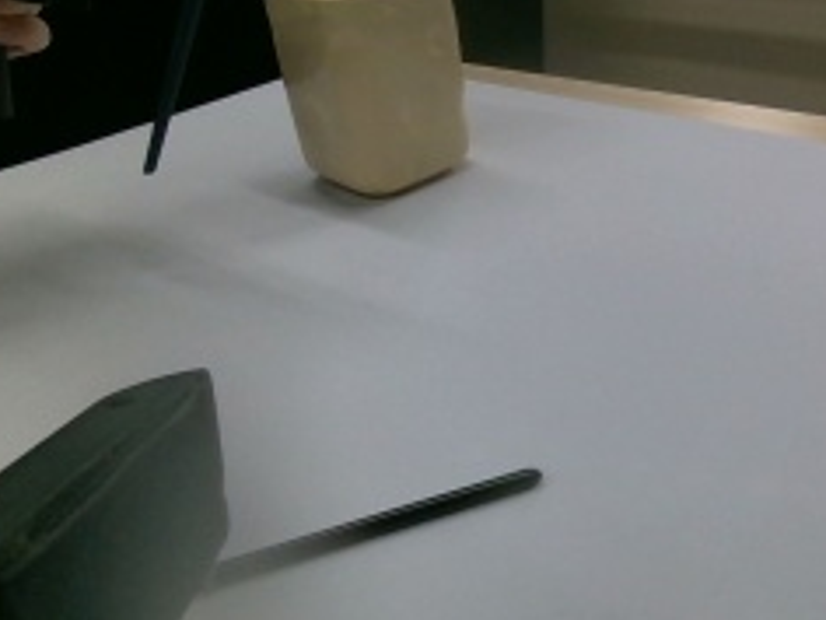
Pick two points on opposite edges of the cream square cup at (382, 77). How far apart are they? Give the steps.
True span ≈ 9.9 cm
Edge pixels: (287, 97), (459, 62)
Apparent span = √((459 − 287)² + (97 − 62)²) = 176 px
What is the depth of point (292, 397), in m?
0.29
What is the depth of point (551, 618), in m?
0.20
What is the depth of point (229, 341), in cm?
32.6
